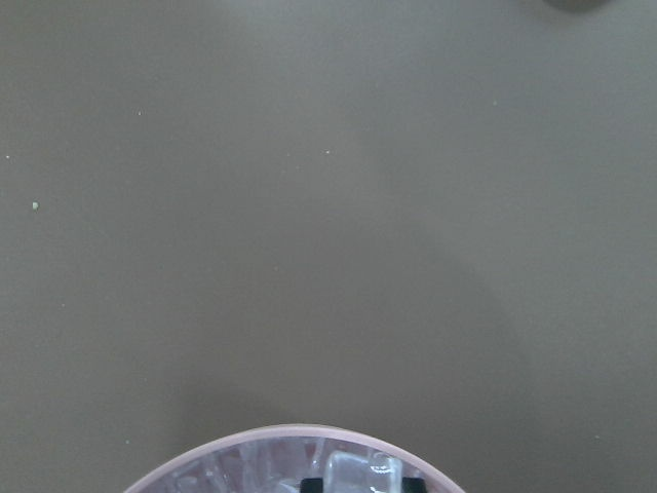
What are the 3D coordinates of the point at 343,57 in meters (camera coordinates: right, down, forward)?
(0.009, -0.123, 0.305)

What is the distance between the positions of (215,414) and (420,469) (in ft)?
0.443

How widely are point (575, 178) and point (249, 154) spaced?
207mm

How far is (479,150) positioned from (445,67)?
59 mm

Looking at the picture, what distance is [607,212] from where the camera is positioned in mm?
305

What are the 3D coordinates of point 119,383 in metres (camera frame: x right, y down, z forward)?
(-0.120, 0.077, 0.273)

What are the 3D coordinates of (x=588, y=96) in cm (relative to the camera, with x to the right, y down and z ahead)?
(17.1, -10.1, 31.3)

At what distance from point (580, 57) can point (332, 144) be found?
177 mm

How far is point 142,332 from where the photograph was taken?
0.277 metres

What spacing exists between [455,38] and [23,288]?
30.7 cm

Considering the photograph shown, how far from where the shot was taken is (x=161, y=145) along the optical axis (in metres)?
0.291

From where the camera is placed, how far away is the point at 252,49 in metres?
0.301

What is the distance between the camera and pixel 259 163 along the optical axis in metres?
0.293

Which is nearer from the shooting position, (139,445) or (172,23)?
(139,445)

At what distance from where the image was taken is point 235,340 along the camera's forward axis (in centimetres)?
28.0

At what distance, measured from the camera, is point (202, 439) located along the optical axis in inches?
10.71

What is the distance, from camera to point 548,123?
309 mm

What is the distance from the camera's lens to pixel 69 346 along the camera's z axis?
0.273 metres

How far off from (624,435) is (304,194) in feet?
0.801

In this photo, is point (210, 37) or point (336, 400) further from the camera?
point (210, 37)

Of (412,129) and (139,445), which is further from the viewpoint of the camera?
(412,129)
